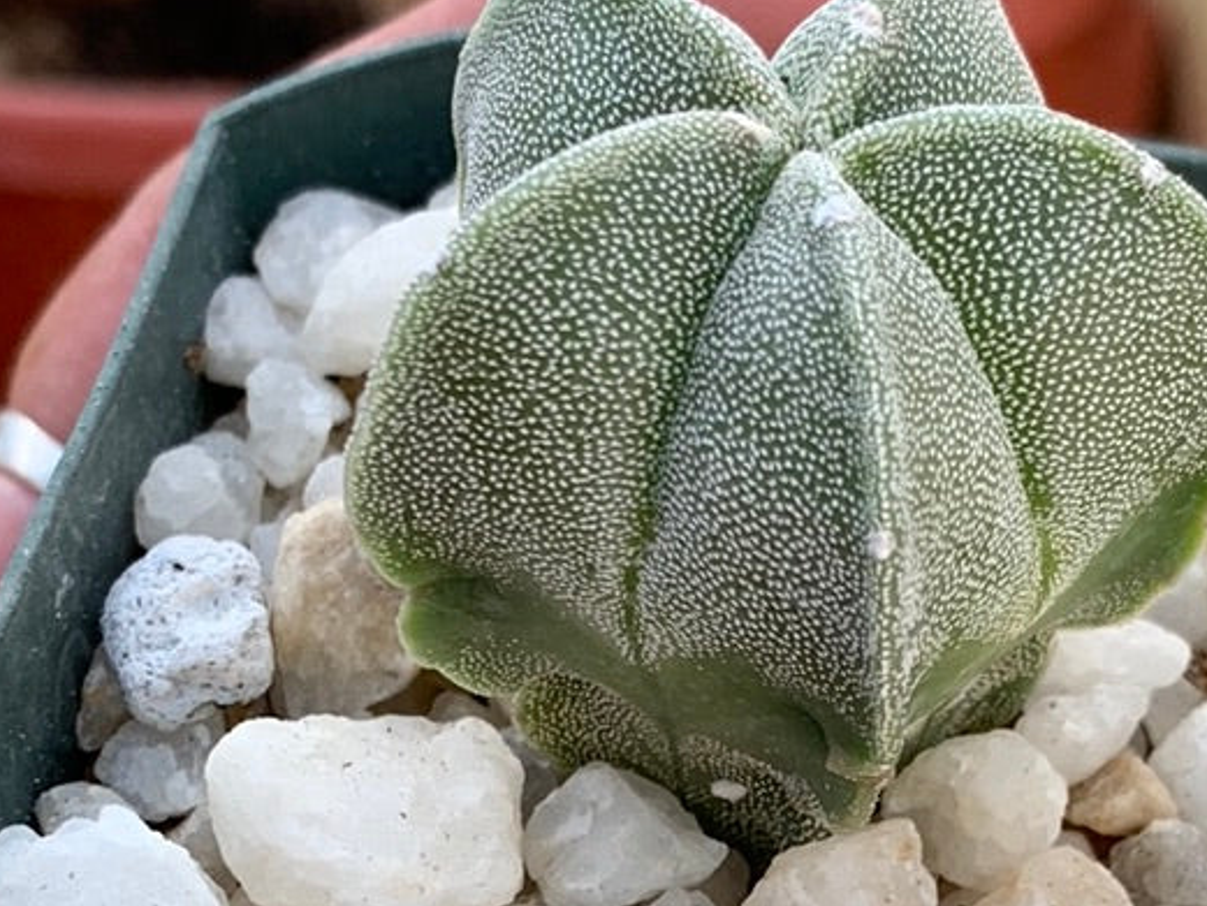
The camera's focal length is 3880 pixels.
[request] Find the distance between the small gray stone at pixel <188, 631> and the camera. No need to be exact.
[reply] 17 cm
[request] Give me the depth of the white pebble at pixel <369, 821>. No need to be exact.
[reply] 16 cm
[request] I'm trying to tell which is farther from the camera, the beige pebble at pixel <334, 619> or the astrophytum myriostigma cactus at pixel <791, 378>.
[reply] the beige pebble
